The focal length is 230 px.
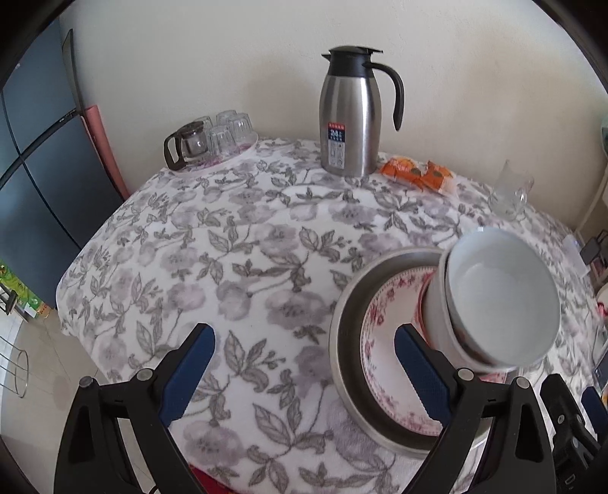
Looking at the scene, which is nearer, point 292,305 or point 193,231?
point 292,305

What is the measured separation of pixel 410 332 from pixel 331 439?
174 millimetres

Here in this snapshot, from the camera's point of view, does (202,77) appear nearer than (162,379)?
No

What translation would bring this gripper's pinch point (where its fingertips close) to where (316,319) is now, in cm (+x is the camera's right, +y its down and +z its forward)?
(1.7, 3.5, 14.2)

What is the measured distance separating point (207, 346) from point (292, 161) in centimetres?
49.2

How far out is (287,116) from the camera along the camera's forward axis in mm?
565

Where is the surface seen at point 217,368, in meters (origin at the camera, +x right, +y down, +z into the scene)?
(-0.100, 0.125, 0.239)

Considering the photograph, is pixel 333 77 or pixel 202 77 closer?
pixel 333 77

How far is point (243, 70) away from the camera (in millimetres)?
481

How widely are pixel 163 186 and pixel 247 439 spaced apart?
58.6 centimetres

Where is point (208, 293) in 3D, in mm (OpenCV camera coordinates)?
(-131, 45, 304)

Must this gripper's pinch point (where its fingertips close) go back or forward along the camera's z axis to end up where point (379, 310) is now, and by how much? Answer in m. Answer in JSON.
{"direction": "forward", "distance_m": 0.092}

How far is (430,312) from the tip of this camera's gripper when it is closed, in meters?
0.098

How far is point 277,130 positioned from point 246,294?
1.740 feet

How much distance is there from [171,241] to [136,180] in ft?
3.747

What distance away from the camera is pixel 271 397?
0.218m

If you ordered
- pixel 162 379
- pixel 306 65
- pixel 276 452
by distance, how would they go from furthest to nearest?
pixel 306 65
pixel 276 452
pixel 162 379

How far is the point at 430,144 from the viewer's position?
1.543 ft

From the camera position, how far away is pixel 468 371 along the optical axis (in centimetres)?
6.5

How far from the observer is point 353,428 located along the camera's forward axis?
0.190 meters

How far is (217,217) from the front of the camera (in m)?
0.397

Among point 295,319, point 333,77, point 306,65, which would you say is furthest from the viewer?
point 306,65

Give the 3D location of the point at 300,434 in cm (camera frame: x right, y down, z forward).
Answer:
(-0.3, 17.7, 19.0)

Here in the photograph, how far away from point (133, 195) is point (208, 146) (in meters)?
0.258

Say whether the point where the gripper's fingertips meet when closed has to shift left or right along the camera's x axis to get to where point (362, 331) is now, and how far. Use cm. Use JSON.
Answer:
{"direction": "right", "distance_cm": 5.4}

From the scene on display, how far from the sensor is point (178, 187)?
1.614 feet

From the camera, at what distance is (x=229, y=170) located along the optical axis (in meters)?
0.511
